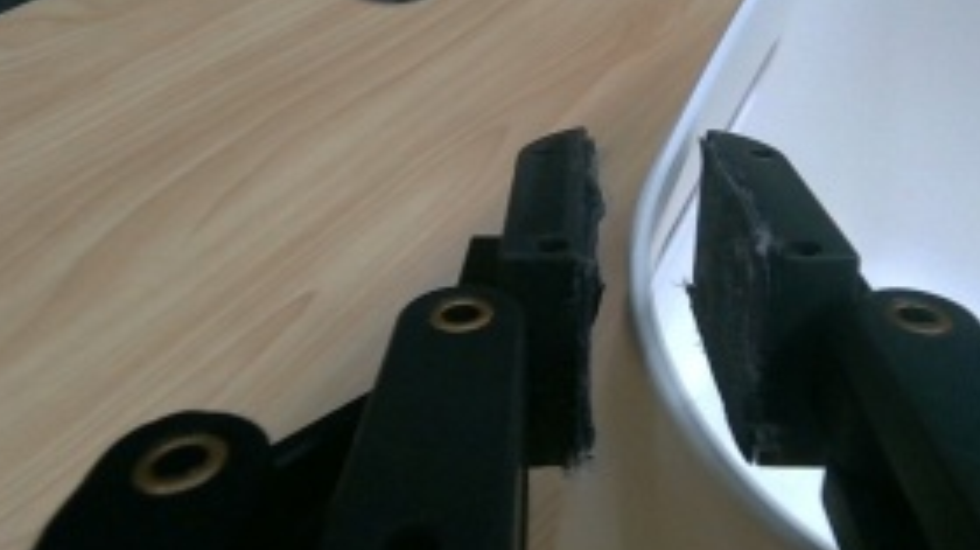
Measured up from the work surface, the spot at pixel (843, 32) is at 0.080 m.
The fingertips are 0.129 m off the work surface.
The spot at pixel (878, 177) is 0.036 m above the work surface.
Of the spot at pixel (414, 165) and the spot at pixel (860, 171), the spot at pixel (414, 165) is lower.
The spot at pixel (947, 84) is 0.070 m above the work surface.
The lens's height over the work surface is 0.218 m.
